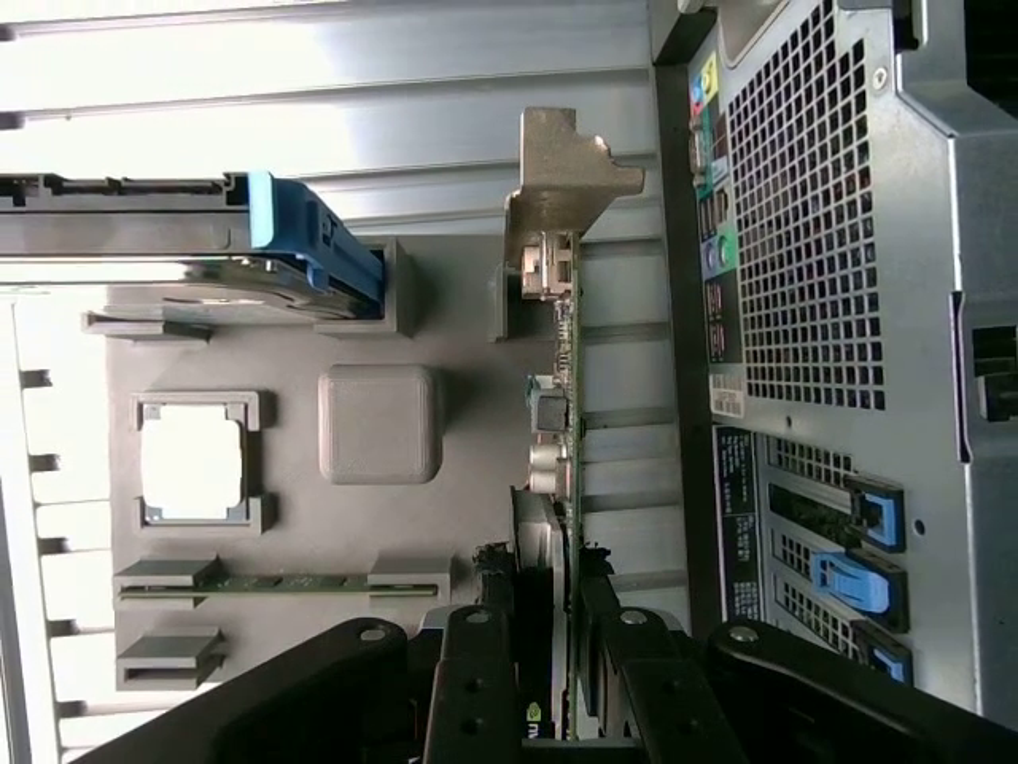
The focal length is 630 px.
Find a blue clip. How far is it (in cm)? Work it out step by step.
Pixel: (861, 588)
Edges: (811, 562), (890, 600)
Size in the image = sqrt((890 - 811)^2 + (600 - 562)^2) = 88 px
Real size ≈ 2.3 cm
Distance from the camera = focal length * real size / size in the image = 630 * 2.3 / 88 = 16.5 cm
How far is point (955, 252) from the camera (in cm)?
12.7
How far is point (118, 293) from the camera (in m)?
0.164
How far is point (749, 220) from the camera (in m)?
0.225
